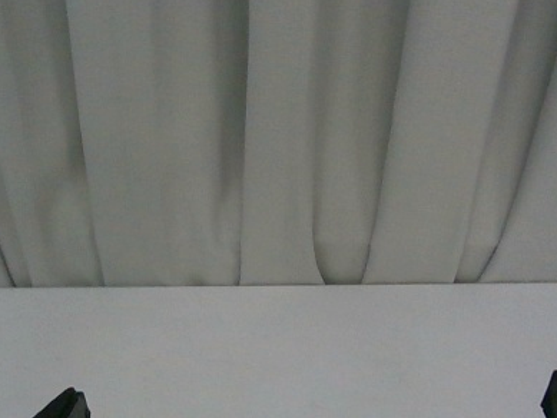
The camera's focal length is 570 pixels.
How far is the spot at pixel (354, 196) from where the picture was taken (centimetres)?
Roughly 54.6 centimetres from the viewpoint.
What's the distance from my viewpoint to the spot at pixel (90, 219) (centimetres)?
Its depth is about 54.4 centimetres.
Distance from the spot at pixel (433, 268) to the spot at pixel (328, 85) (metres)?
Somewhere around 0.225 metres.
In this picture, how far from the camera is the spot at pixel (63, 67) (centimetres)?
The depth is 47.0 centimetres.
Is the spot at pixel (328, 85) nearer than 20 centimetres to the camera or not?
no
